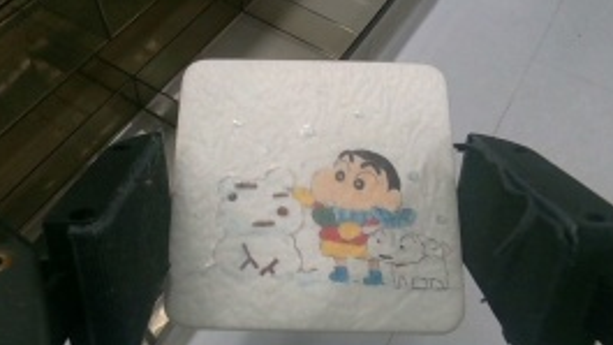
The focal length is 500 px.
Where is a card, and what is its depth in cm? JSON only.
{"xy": [315, 235], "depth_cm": 9.2}
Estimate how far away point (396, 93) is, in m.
0.099
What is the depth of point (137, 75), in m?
0.199
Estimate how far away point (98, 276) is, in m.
0.072
